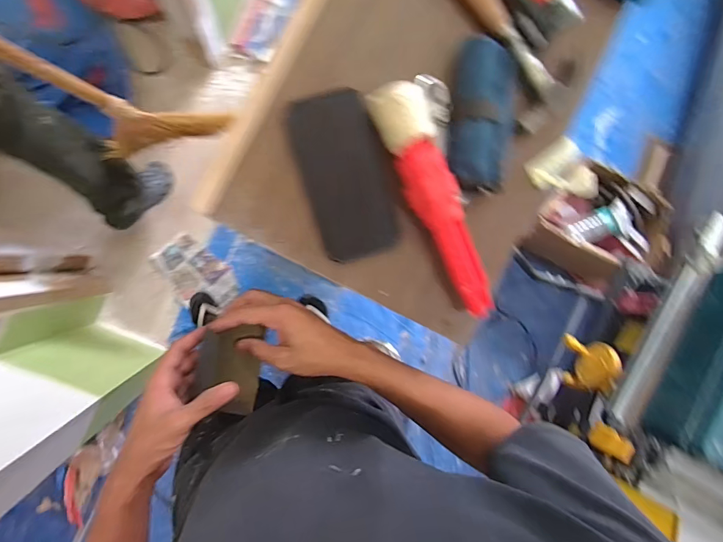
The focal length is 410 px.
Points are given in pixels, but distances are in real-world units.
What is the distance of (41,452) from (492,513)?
834mm

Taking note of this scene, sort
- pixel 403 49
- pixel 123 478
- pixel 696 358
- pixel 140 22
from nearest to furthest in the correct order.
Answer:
1. pixel 123 478
2. pixel 403 49
3. pixel 696 358
4. pixel 140 22

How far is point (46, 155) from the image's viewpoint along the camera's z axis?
0.947 metres

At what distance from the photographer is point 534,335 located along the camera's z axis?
5.367 feet

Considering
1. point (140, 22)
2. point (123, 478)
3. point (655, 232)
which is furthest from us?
point (655, 232)

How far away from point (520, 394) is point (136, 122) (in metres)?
1.523

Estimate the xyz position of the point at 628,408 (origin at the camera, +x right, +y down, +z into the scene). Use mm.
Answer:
(485, 249, 748)

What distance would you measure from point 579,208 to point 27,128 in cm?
159.1

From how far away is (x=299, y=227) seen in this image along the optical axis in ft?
1.382

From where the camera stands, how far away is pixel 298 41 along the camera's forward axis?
413 mm

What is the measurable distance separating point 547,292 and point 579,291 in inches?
6.56

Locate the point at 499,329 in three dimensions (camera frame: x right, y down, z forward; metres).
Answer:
(0.524, 0.221, 1.556)

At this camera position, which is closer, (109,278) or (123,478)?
(123,478)

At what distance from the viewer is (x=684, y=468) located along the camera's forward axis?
2.170ft

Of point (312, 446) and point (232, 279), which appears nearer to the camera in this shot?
point (312, 446)

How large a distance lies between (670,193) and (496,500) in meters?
1.875

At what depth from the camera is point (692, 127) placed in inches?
62.30

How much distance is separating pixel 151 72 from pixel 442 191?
1.352m

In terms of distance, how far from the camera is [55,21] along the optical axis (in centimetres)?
133.9

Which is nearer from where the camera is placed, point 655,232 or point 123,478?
point 123,478

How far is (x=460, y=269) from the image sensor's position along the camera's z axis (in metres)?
0.408

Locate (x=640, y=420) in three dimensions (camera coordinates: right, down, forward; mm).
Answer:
(499, 268, 738)

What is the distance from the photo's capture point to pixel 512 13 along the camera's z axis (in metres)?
0.427
